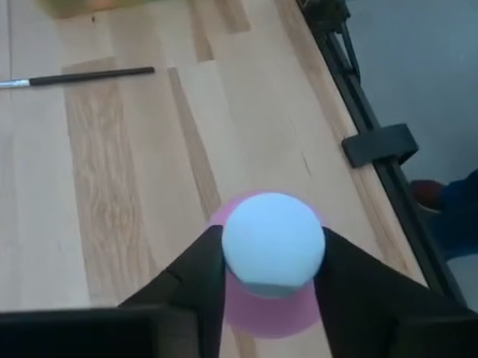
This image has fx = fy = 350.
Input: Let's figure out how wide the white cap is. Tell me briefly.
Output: Just about 0.027 m.
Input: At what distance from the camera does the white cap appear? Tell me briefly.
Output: I'd estimate 0.091 m.
